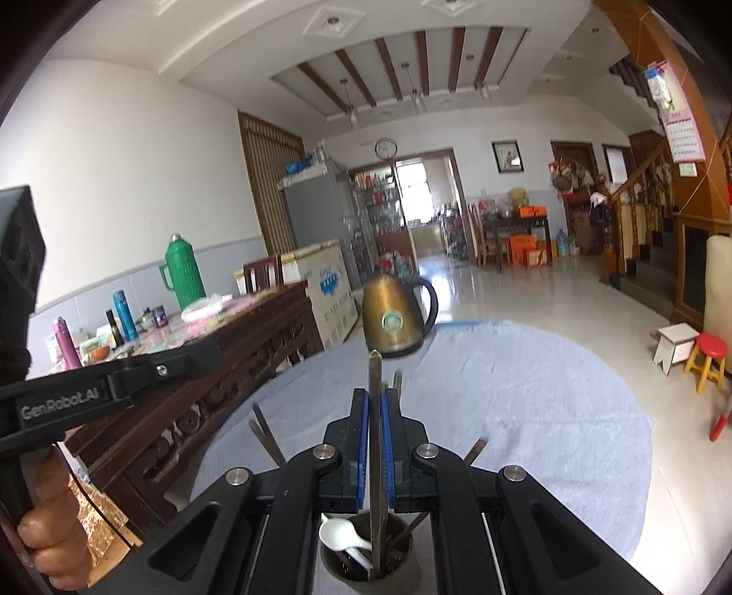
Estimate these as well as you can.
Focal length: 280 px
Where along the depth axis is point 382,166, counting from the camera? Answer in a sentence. The depth is 4.15 m.
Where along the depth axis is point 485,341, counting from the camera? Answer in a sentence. The depth is 0.69 m.
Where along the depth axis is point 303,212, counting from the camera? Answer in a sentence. The depth is 2.94 m.
